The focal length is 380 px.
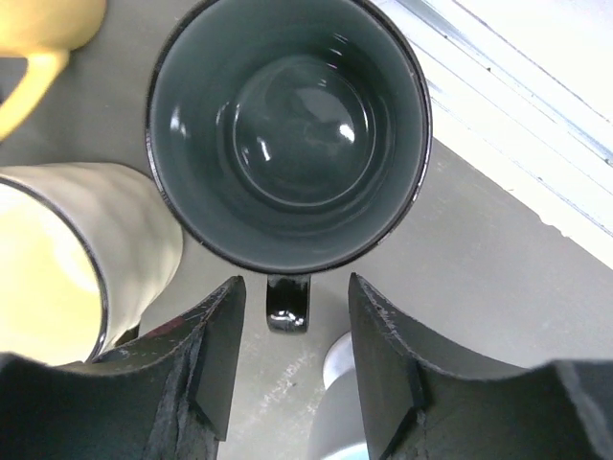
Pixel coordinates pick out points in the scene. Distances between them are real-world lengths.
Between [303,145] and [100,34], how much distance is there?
131 millimetres

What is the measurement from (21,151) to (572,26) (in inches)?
11.75

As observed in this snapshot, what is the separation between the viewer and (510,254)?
210 millimetres

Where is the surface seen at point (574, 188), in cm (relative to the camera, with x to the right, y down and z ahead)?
(14.4, -2.4, 20.0)

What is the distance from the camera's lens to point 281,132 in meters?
0.157

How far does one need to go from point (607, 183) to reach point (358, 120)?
0.148 metres

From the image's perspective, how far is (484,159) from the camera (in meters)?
0.199

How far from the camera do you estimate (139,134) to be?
0.206m

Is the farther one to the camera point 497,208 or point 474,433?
point 497,208

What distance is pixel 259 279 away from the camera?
0.224 metres

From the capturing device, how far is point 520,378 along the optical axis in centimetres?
4.0

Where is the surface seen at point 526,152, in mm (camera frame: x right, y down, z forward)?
(116, -43, 197)

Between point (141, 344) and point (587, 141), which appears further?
point (587, 141)

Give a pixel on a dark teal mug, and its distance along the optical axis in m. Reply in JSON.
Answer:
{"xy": [287, 134], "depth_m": 0.158}

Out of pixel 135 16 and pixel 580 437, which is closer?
pixel 580 437

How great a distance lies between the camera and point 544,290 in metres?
0.214

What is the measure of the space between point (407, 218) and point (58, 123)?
0.201 metres

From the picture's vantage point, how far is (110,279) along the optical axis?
0.137m
